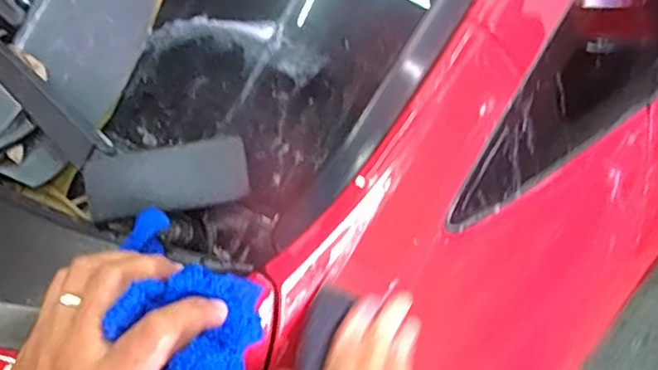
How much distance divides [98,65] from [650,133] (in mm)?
516

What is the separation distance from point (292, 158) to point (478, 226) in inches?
5.78

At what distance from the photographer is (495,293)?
490mm

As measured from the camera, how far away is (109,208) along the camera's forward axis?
42.3 centimetres

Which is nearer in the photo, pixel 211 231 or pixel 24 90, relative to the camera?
pixel 211 231

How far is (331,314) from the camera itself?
0.397m

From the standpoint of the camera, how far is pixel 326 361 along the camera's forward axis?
38.9cm

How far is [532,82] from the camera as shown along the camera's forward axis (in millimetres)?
443

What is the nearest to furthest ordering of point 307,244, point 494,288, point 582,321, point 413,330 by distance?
point 307,244 < point 413,330 < point 494,288 < point 582,321

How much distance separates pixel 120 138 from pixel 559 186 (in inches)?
14.30

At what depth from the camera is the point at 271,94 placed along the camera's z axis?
470mm

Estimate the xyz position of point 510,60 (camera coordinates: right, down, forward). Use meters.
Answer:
(0.124, -0.085, 0.421)

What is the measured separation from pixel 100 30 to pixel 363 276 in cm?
32.2

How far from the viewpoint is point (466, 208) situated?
0.442 m

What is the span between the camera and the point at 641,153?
590 mm

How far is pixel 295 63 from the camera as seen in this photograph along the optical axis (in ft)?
1.543

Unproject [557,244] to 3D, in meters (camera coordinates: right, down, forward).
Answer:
(0.200, 0.052, 0.542)

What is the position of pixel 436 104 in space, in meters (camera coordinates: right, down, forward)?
(0.069, -0.051, 0.398)

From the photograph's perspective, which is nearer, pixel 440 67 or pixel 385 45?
pixel 440 67

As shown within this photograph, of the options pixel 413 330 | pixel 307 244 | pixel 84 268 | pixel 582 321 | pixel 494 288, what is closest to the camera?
pixel 84 268

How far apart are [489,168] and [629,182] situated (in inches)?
8.80

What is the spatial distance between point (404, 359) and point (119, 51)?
13.42 inches

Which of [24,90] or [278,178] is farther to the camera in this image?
[24,90]
